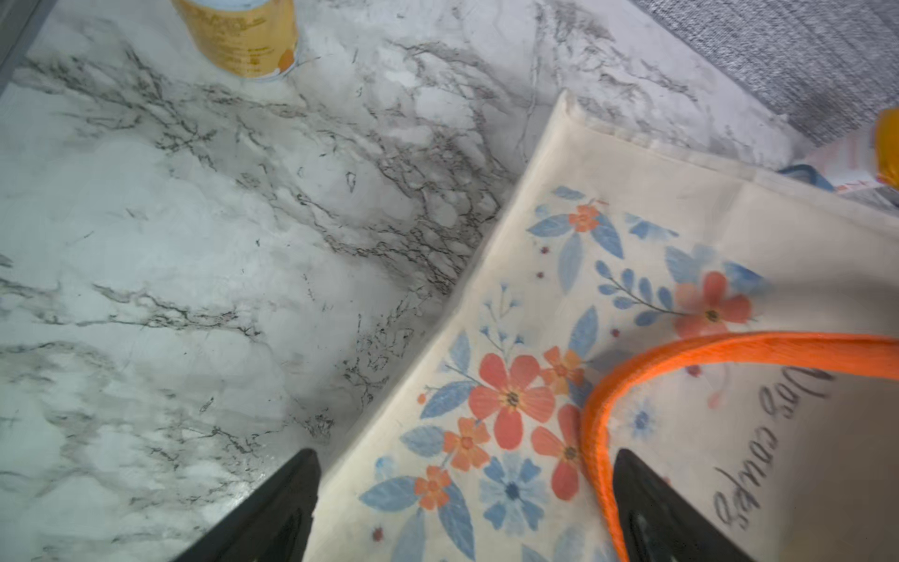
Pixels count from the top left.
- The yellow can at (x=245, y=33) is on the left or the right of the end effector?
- left
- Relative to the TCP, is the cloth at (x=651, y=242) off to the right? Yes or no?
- yes
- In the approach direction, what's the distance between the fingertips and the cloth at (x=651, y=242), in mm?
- ~128 mm
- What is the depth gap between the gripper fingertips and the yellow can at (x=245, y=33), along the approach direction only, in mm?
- ~189 mm
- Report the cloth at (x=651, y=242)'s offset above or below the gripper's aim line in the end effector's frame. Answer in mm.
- up 21 mm
